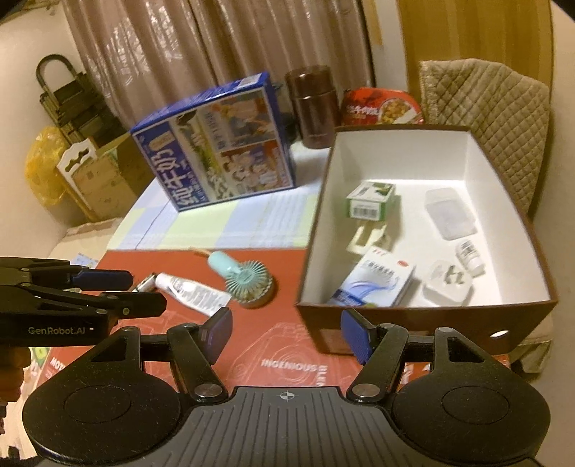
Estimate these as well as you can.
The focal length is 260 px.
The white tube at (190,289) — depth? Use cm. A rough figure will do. 40
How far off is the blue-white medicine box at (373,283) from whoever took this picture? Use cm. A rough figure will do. 30
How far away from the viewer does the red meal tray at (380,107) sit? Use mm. 524
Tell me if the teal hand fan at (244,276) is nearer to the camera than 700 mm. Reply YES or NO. YES.
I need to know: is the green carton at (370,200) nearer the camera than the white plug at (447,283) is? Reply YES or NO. NO.
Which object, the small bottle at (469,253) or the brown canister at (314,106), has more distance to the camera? brown canister
